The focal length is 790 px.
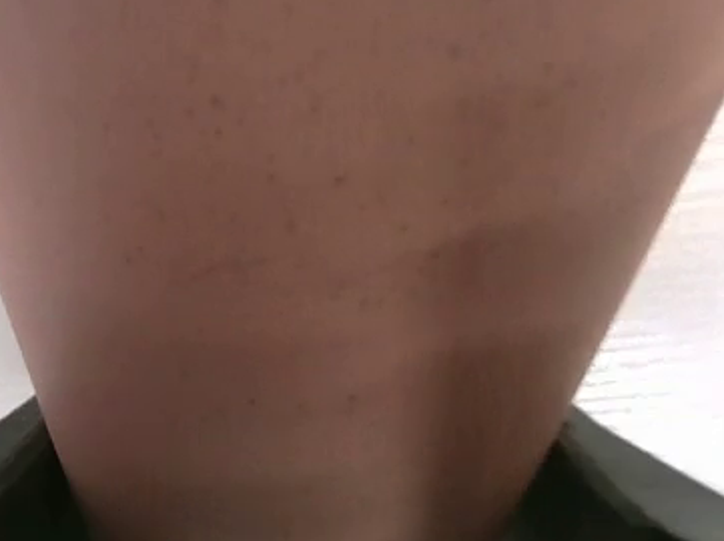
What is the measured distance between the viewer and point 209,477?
75 mm

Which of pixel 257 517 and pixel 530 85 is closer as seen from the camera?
pixel 530 85

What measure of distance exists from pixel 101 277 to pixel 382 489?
34mm

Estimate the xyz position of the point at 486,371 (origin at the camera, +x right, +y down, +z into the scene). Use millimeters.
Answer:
(11, 9, 69)

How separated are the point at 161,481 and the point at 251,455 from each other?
12 millimetres

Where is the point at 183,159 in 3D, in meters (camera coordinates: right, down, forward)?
(-0.012, -0.007, 0.052)

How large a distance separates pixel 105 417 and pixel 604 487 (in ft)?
0.176

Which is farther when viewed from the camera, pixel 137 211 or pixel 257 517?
pixel 257 517

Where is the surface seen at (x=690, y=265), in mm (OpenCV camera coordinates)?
(60, -1, 145)

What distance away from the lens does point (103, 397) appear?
2.85 inches

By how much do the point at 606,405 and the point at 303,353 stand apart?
0.113 metres

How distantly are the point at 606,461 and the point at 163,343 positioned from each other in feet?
0.190

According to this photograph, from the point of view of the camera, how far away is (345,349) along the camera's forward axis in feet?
0.206

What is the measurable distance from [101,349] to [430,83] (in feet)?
0.124

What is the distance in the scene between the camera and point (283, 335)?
62 mm

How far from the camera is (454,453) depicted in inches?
3.00

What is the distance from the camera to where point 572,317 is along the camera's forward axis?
70 mm

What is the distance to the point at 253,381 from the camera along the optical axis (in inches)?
2.57

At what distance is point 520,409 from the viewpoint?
0.253ft

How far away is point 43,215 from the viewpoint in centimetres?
5.9

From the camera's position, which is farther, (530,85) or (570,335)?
(570,335)
